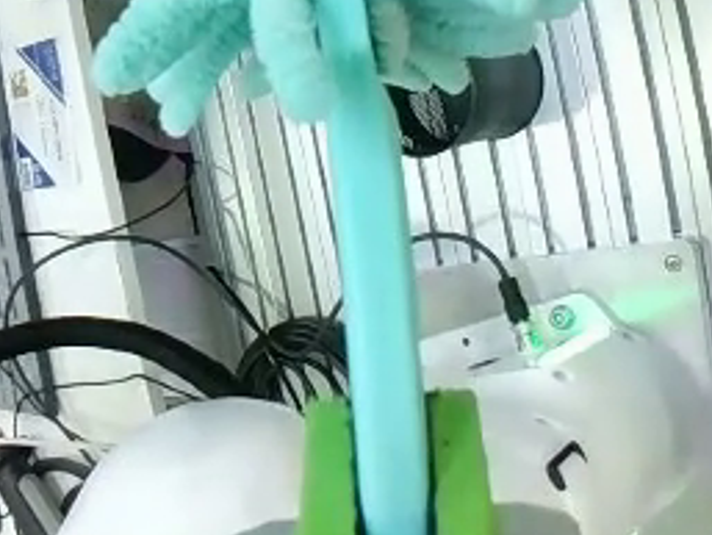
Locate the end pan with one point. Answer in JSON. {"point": null}
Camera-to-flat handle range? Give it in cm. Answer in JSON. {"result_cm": 12.2}
